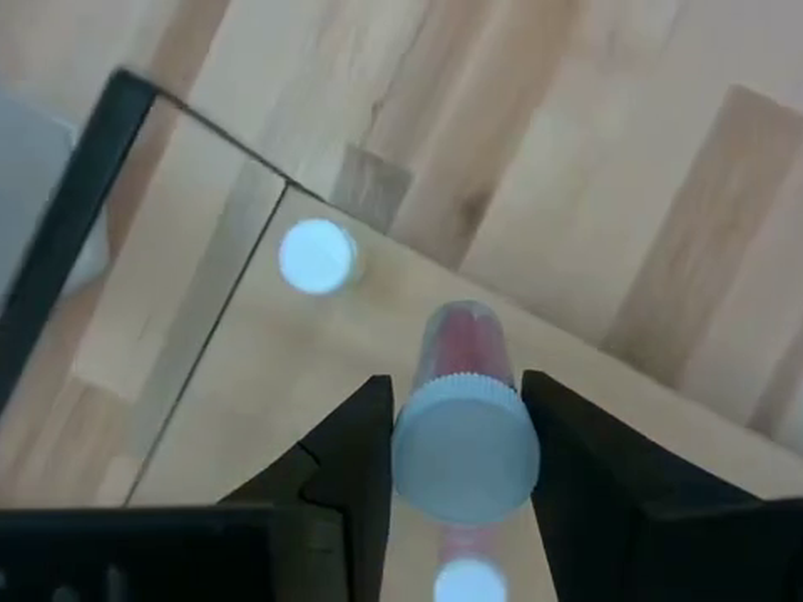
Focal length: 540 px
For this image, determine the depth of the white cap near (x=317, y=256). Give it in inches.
about 7.5 inches

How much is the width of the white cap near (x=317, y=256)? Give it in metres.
about 0.027 metres

